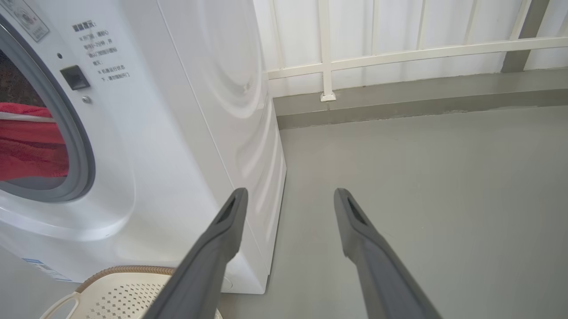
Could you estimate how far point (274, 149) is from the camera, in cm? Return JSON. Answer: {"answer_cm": 64.4}
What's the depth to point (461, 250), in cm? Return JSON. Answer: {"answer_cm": 48.0}
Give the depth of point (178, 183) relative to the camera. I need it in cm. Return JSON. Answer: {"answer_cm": 26.6}
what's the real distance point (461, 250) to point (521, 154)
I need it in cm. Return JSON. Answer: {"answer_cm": 48.9}
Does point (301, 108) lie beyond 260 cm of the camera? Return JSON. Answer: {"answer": false}
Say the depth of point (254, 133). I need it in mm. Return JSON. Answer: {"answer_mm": 456}
